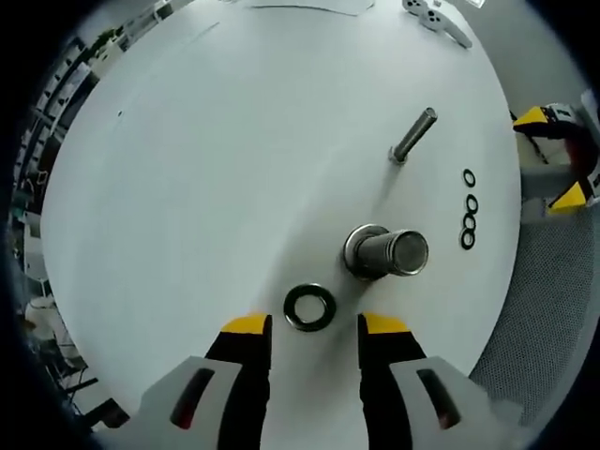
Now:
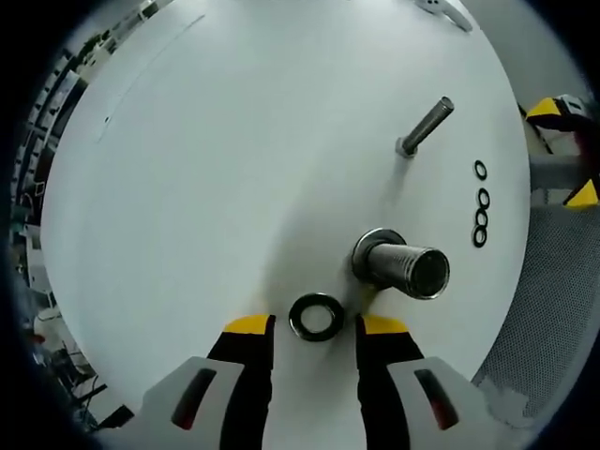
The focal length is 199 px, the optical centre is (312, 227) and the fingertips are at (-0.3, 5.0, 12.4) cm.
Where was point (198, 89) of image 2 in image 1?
[210, 93]
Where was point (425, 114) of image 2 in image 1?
[412, 125]
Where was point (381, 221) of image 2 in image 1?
[371, 220]
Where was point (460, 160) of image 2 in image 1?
[449, 168]
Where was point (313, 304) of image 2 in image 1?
[306, 294]
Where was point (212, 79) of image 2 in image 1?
[223, 84]
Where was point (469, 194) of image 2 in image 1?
[457, 199]
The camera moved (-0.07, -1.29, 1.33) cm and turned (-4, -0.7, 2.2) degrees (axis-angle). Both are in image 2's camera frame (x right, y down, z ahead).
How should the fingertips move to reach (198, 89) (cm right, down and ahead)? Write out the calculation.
In image 1: (210, 93)
Lens distortion: too large to triangulate
Estimated depth ~ 13.9 cm
Right of the camera ~ -11.5 cm
Down from the camera ~ -14.0 cm
Offset = (right, down, depth) - fingertips = (-11.5, -14.0, 13.9) - (-0.3, 5.0, 12.4) = (-11.2, -19.0, 1.5) cm
Would closing now pinch that exact spot? no
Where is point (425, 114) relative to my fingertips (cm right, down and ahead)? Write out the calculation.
In image 1: (412, 125)
Lens distortion: too large to triangulate
Estimated depth ~ 13.6 cm
Right of the camera ~ 10.2 cm
Down from the camera ~ -10.2 cm
Offset = (right, down, depth) - fingertips = (10.2, -10.2, 13.6) - (-0.3, 5.0, 12.4) = (10.5, -15.2, 1.2) cm
Would closing now pinch that exact spot? no
